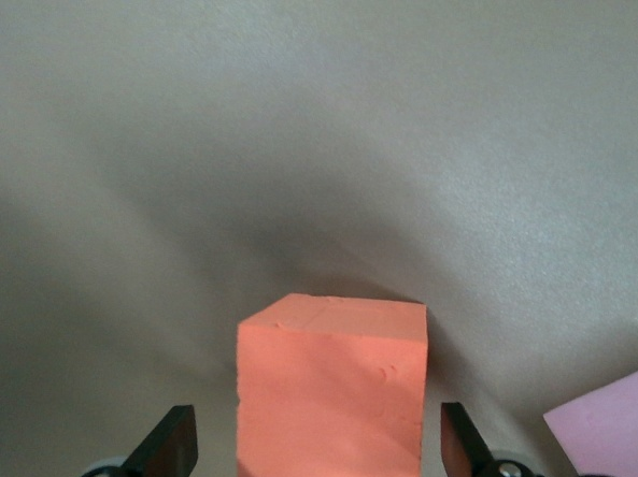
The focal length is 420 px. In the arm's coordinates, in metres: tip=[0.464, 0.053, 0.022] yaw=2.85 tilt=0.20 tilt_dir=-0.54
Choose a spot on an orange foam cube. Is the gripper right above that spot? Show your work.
Orange foam cube: at (330, 403)
Spot straight below the gripper: (319, 410)
Offset right in the picture ~ 0.013 m
Offset up in the picture ~ 0.020 m
Picture right, in the arm's axes = (cos(yaw), sin(yaw)) = (cos(2.85), sin(2.85)) = (-0.958, 0.287)
Picture up, in the arm's axes = (-sin(yaw), cos(yaw)) = (-0.287, -0.958)
Move = offset right * picture right + offset up * picture up = 0.013 * (-0.958, 0.287) + 0.020 * (-0.287, -0.958) = (-0.018, -0.015) m
Goal = tip + move = (0.464, 0.053) + (-0.018, -0.015) = (0.446, 0.038) m
Length of the move = sqrt((-0.018)**2 + (-0.015)**2) = 0.023 m
Lined up (within 0.02 m)? 0.023 >= 0.02, so no
